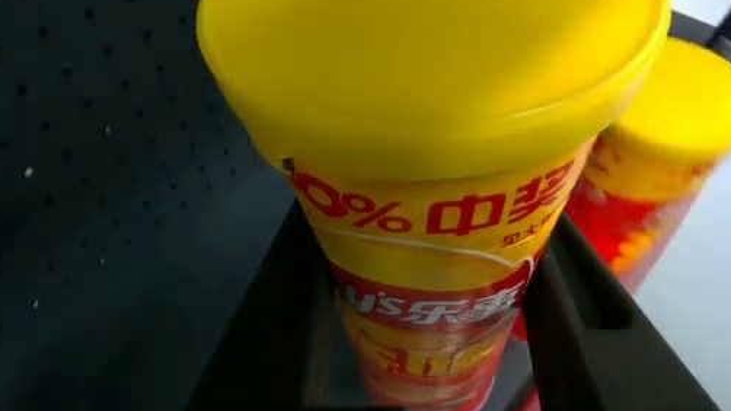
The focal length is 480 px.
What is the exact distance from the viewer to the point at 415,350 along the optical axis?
0.102 meters

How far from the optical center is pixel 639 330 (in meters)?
0.075

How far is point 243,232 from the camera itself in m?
0.385

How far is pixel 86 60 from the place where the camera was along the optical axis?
0.280 meters

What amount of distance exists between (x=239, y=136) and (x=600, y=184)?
0.284 m

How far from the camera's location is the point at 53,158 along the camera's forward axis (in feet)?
0.967

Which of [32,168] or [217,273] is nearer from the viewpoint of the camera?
[32,168]

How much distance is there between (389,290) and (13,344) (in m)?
0.354

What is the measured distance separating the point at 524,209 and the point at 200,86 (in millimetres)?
322

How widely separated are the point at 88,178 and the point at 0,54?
0.092 meters

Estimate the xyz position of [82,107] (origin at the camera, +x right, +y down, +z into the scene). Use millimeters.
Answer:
(-170, -59, 292)

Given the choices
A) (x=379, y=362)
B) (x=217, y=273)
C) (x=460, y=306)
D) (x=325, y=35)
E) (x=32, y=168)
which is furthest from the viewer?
(x=217, y=273)

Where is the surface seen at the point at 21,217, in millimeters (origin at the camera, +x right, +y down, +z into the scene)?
(-212, 8, 300)

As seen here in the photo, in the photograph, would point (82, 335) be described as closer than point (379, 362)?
No

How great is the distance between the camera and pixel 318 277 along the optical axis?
91 millimetres

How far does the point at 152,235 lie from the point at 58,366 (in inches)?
4.20

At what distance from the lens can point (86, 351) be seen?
326 mm

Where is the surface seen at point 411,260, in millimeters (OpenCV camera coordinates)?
(7, 9, 74)

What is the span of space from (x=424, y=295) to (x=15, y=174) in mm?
297

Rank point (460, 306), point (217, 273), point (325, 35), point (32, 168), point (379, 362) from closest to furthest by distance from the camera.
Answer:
point (325, 35), point (460, 306), point (379, 362), point (32, 168), point (217, 273)

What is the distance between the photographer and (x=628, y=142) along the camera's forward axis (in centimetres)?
18.6

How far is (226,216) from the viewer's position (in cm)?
39.4
